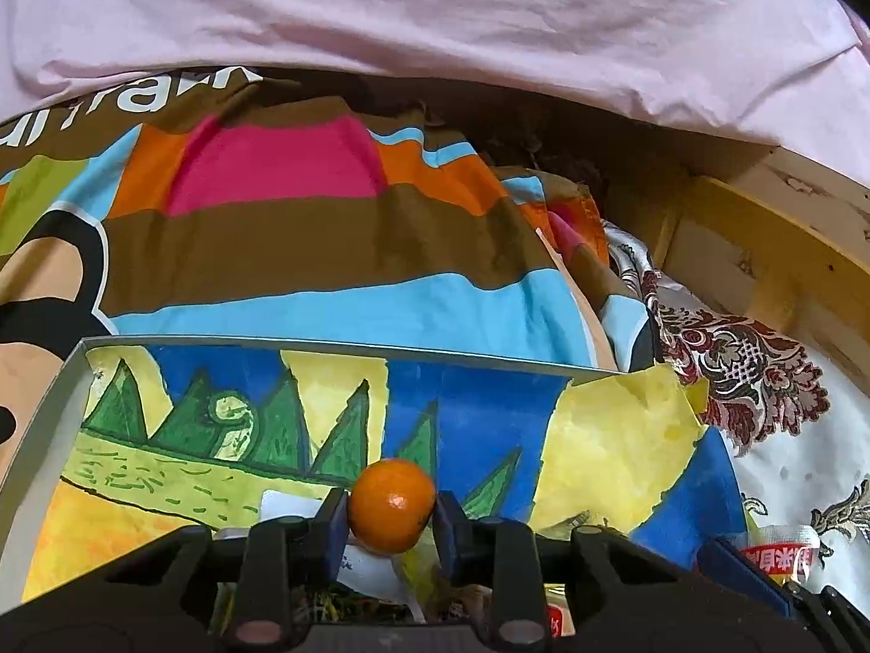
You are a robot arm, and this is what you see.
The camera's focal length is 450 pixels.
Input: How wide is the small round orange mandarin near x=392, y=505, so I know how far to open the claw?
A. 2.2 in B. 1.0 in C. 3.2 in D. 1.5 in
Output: B. 1.0 in
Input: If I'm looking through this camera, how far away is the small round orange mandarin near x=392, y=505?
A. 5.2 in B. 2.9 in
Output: A. 5.2 in
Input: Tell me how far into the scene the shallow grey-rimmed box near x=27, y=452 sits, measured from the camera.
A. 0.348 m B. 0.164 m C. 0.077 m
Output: B. 0.164 m
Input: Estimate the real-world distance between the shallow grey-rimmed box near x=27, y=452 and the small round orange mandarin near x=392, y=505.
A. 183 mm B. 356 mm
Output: A. 183 mm
